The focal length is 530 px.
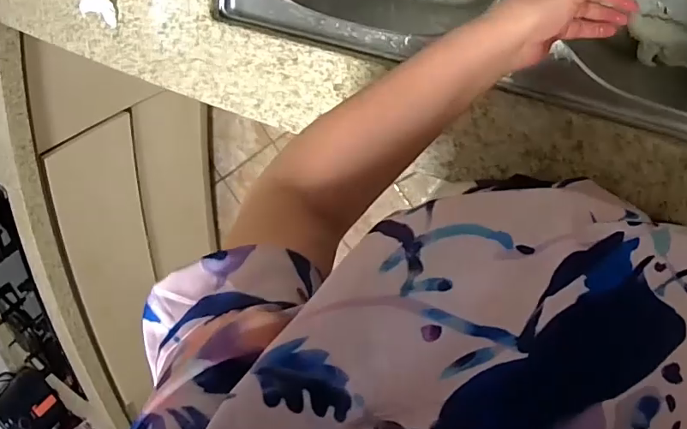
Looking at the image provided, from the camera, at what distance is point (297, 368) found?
0.210 m

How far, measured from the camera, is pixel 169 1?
58.3 cm

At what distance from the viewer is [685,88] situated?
1.604 feet

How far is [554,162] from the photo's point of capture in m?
0.472

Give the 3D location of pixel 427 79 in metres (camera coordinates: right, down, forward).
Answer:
(0.058, -0.095, 0.360)

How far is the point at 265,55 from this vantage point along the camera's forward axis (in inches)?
22.03

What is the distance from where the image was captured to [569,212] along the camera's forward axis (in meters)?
0.277

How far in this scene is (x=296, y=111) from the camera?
0.572m

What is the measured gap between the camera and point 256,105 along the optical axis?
59.5 centimetres

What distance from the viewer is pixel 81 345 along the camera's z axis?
4.292 feet

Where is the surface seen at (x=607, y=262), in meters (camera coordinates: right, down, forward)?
(0.136, 0.029, 0.253)
